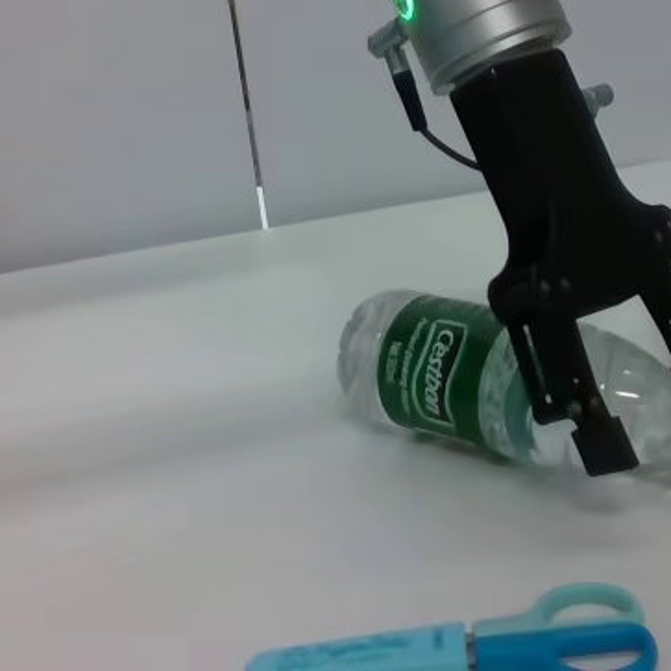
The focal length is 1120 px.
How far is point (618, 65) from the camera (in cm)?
90.3
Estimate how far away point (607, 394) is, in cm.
42.6
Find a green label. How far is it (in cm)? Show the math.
Location: (437, 342)
Edge pixels: (427, 430), (446, 301)
Span in pixels = sqrt((446 - 427)^2 + (430 - 301)^2) = 130 px
Physical span ≈ 5.6 cm
Distance from the camera = focal length * physical span / span in pixels = 1120 * 5.6 / 130 = 48.2 cm
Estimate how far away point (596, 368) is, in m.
0.431
